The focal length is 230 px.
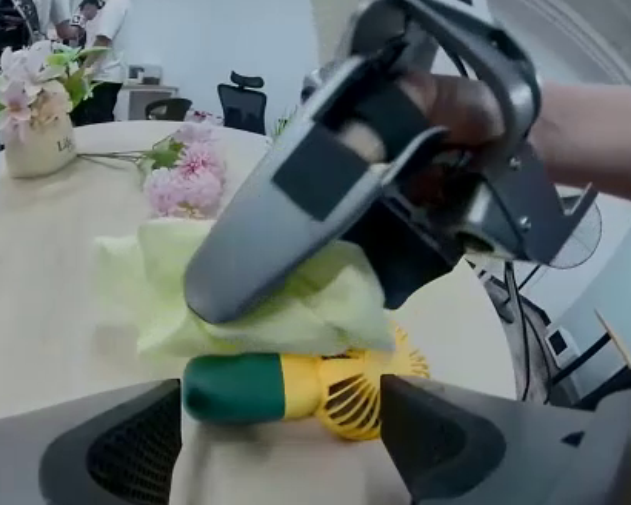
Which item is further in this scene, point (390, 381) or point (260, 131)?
point (260, 131)

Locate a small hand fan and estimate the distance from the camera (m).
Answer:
[287,390], 0.093 m

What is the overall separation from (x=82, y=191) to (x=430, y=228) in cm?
37.6

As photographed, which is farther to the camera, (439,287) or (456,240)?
(439,287)

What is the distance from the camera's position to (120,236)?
0.182m

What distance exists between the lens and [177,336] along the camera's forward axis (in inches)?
3.10

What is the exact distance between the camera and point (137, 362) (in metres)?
0.109

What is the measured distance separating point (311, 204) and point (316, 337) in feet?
0.166

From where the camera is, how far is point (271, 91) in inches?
91.97

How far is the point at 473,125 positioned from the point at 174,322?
0.163 m

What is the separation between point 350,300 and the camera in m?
0.088

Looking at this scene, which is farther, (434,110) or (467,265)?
(467,265)

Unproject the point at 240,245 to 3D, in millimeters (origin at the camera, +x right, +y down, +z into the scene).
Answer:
(-27, -3, 82)

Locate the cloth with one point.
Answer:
(310, 314)

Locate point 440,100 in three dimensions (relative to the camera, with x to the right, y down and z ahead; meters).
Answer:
(0.057, -0.068, 0.091)

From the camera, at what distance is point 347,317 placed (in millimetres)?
87

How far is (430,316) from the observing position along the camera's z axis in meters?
0.260

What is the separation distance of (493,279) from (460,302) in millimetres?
2603

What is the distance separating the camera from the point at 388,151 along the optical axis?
3.43 inches
